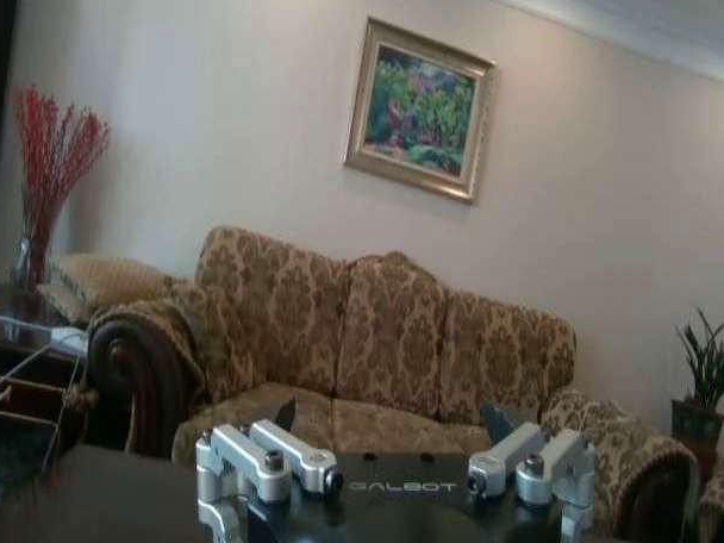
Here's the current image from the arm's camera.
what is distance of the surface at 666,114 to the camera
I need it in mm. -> about 2447 mm
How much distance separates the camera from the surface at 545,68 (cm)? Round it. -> about 236 cm
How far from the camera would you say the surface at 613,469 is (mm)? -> about 1479 mm
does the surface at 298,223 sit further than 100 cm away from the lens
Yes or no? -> yes
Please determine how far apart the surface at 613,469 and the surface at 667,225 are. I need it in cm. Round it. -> about 160 cm
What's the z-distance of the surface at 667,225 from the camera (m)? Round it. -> about 2.45 m
